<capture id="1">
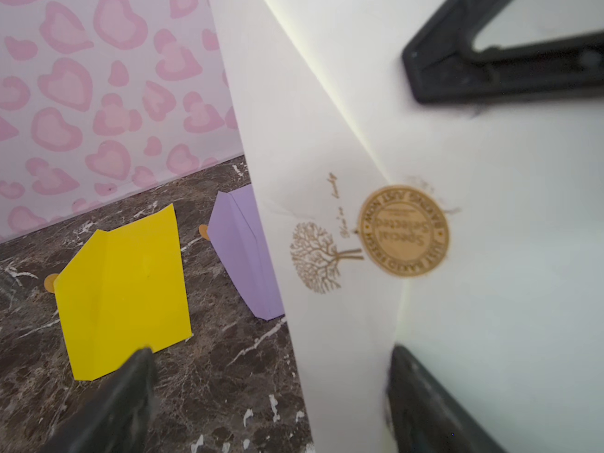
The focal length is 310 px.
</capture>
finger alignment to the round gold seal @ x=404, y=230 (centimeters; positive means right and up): [+3.7, +4.0]
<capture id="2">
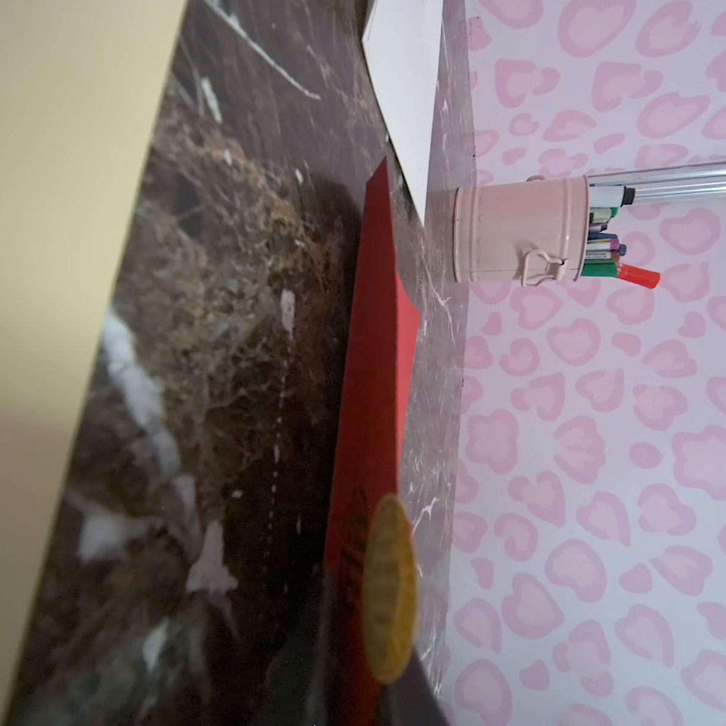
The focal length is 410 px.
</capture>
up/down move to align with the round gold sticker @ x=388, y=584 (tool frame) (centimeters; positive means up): +2.5
